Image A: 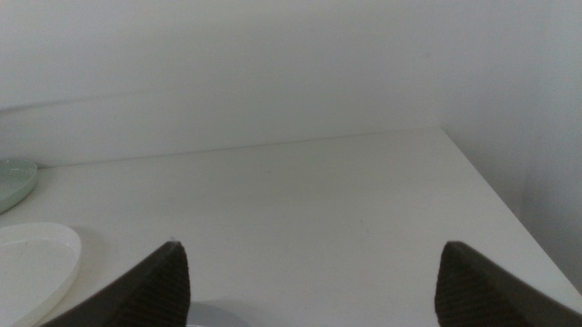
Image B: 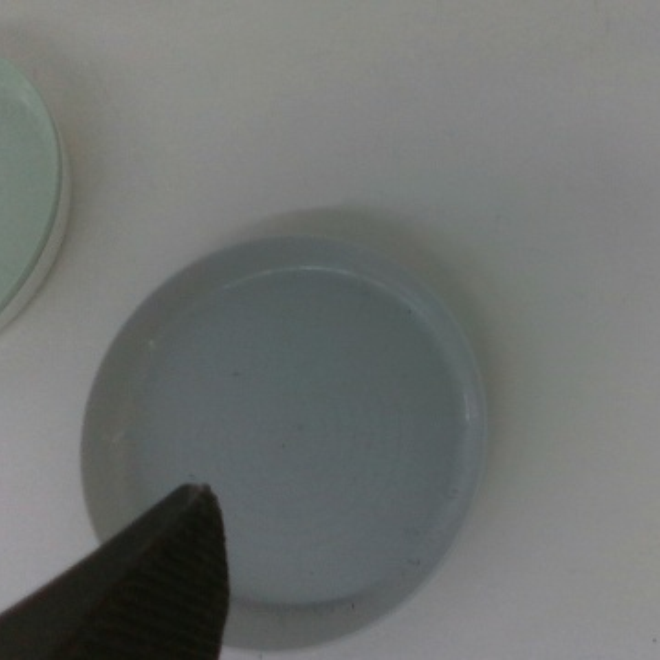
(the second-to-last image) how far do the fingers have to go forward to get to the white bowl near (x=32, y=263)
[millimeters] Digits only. 264
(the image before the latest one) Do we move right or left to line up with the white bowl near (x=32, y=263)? left
